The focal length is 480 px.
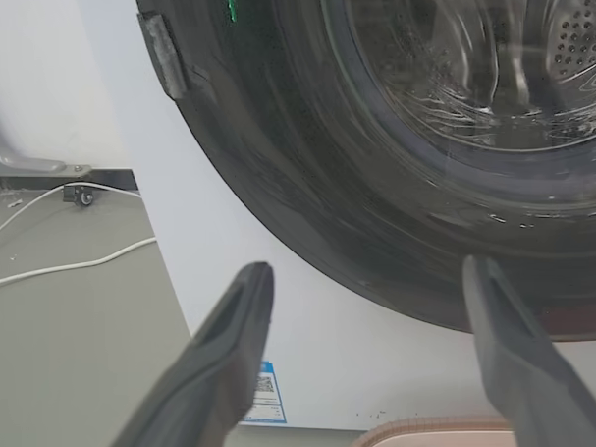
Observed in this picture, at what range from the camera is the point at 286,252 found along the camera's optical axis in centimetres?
39.6

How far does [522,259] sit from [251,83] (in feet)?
0.696

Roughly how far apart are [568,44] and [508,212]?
12.6 centimetres

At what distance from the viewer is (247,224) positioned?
38.8 cm

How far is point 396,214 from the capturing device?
1.069 feet

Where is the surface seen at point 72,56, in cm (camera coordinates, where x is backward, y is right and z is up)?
(-99.9, -42.0, 31.5)

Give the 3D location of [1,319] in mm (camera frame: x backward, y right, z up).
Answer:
(-833, -459, -152)

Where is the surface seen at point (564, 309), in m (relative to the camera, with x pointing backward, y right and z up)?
(-0.311, 0.187, -0.062)

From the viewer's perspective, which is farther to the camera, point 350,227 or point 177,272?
point 177,272

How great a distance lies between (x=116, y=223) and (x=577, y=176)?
0.906 metres

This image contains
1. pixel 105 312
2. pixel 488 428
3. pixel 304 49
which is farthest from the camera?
pixel 105 312

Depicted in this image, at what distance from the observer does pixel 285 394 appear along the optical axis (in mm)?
502

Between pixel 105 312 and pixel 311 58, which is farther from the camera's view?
pixel 105 312

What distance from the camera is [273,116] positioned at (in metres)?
0.304

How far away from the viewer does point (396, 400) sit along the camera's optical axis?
0.473 meters

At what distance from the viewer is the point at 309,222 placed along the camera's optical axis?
1.087 ft

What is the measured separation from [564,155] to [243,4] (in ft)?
0.812

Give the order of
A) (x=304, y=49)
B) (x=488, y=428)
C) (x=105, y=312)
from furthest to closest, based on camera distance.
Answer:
(x=105, y=312) > (x=488, y=428) > (x=304, y=49)

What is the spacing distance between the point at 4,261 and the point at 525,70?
0.965 metres

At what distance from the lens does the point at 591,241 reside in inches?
11.65

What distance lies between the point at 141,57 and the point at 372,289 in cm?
21.5

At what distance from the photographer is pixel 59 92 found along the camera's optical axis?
1051 millimetres

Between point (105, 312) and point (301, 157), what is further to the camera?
point (105, 312)
